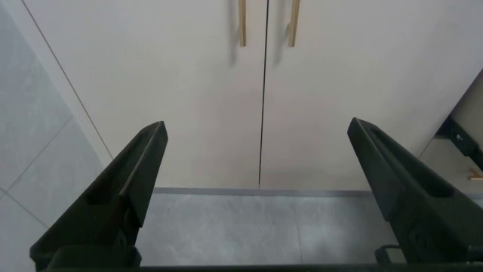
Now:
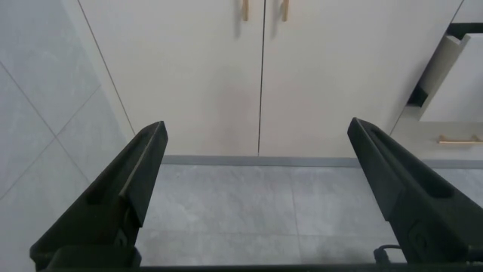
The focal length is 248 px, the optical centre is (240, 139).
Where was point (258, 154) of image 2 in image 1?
[259, 187]
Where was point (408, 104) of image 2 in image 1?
[438, 135]
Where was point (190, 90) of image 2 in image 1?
[178, 121]
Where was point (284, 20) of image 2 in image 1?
[290, 45]
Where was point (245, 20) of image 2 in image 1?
[243, 45]
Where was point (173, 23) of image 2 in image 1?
[154, 47]
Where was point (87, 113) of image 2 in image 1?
[53, 153]
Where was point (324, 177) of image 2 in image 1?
[332, 208]
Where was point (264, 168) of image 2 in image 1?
[265, 197]
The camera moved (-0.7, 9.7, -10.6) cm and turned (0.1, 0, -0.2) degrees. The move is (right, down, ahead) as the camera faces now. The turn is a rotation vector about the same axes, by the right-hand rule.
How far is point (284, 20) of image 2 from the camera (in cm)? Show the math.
In image 1: (290, 45)
Lens distortion: small
With the camera's turn undone = (290, 45) rotated by (-0.1, 0, 0.2) degrees = (290, 46)
Disparity in y = 46 − 20 = 26 px
Pixels from centre = 46 − 139 = -93 px
Depth = (focal length × move down − pixels from centre × move ahead) ÷ disparity = (248 × 9.7 − (-93) × (-10.6)) ÷ 26 = (2405.6 − 985.8) ÷ 26 = 1419.8 ÷ 26 = 54.6 cm
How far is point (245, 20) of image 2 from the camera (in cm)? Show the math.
In image 1: (243, 45)
Lens distortion: small
With the camera's turn undone = (243, 45) rotated by (-0.1, 0, 0.2) degrees = (243, 46)
Disparity in y = 46 − 20 = 26 px
Pixels from centre = 46 − 139 = -93 px
Depth = (focal length × move down − pixels from centre × move ahead) ÷ disparity = (248 × 9.7 − (-93) × (-10.6)) ÷ 26 = (2405.6 − 985.8) ÷ 26 = 1419.8 ÷ 26 = 54.6 cm
